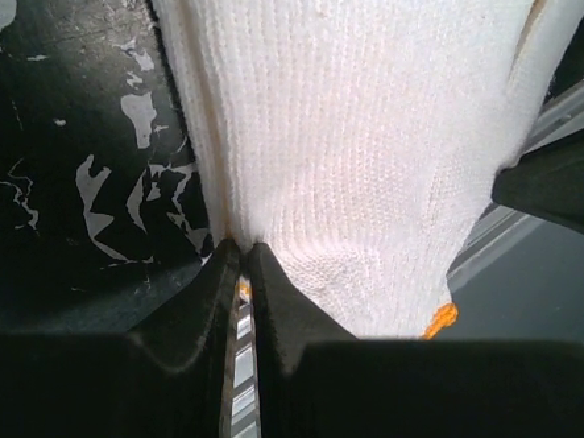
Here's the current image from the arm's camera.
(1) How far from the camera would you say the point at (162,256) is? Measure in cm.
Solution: about 14.1 cm
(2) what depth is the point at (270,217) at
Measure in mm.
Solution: about 143 mm
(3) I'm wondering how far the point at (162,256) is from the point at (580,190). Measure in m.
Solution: about 0.149 m
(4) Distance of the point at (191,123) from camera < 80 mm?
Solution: no
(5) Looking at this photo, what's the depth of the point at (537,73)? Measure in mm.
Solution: about 185 mm
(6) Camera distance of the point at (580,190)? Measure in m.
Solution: about 0.192 m
